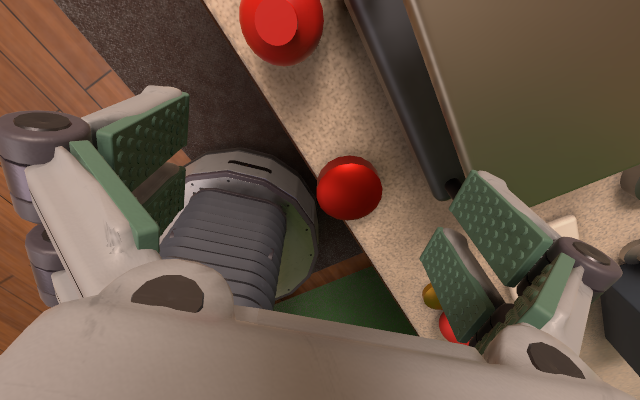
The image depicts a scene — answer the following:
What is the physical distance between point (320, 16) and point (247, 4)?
53mm

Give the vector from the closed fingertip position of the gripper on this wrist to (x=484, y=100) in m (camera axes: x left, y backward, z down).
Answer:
(-0.100, -0.057, -0.056)

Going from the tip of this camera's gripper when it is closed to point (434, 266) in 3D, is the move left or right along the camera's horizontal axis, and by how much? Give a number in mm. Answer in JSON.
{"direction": "right", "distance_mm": 50}

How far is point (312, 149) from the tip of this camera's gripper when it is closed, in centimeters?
22.0

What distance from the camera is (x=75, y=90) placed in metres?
1.02

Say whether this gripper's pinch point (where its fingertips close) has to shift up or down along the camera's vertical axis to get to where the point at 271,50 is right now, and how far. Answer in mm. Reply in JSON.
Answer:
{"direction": "up", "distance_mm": 107}

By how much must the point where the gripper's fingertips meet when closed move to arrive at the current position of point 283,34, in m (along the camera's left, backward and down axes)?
(0.026, -0.074, -0.106)

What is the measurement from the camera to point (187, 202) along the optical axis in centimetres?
94.9

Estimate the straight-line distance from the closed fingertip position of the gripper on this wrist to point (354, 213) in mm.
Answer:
230

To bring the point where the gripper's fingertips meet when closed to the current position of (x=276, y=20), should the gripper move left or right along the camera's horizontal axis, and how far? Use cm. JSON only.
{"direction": "left", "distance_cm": 3.0}

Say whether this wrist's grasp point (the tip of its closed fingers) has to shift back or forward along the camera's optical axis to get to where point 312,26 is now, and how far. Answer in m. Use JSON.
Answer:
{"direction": "forward", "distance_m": 0.091}

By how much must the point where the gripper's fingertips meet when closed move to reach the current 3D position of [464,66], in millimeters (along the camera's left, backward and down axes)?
(-83, -47, -73)

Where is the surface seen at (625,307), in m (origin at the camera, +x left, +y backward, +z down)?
(-0.414, -0.410, 0.146)

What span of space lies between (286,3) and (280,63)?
0.166 feet

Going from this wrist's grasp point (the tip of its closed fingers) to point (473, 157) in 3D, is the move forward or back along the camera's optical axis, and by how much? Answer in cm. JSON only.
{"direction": "forward", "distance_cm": 7.7}

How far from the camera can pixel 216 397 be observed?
2.8cm

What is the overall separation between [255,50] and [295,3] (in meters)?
0.05

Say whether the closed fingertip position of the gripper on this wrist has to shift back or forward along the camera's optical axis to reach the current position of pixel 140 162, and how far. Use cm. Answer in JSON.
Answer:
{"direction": "back", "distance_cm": 4.5}

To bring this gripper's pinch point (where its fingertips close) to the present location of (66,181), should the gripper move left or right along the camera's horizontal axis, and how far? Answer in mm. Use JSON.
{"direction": "left", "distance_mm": 49}

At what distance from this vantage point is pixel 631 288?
0.41m
